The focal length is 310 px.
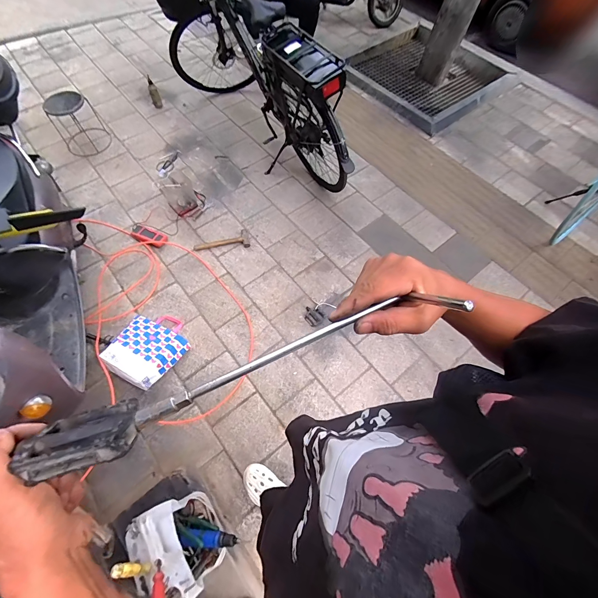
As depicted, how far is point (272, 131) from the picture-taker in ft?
6.431

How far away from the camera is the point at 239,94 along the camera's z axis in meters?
2.225

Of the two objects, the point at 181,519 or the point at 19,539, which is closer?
the point at 19,539

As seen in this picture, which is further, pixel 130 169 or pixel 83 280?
pixel 130 169

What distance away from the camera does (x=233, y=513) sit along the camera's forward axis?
1222mm

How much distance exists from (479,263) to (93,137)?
2.533 meters

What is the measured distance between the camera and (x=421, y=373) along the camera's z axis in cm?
149.2

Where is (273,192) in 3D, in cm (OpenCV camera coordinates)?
(-15.7, -67.2, 196.8)

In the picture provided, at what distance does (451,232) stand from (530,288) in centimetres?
51.7

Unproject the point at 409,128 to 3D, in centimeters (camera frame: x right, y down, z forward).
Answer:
(75.4, -116.9, 214.7)

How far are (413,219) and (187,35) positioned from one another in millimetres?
1882

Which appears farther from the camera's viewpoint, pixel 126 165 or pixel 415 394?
pixel 126 165

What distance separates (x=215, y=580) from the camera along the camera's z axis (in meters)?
0.990

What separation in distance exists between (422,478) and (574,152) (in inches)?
109.13

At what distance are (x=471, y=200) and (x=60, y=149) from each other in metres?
2.701

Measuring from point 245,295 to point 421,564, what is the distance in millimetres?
1513

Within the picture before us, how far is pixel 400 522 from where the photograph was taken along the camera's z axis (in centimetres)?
22.0

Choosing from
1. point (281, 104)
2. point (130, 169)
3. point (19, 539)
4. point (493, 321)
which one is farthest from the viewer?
point (130, 169)

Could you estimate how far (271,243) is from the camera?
1789 mm

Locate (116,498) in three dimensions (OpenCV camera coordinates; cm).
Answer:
(-69.7, 76.1, 119.6)

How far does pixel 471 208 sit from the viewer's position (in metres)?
1.917

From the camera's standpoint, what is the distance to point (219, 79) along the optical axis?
2262 mm

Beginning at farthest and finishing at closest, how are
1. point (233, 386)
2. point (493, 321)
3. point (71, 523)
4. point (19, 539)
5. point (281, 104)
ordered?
point (281, 104) > point (233, 386) > point (493, 321) > point (71, 523) > point (19, 539)
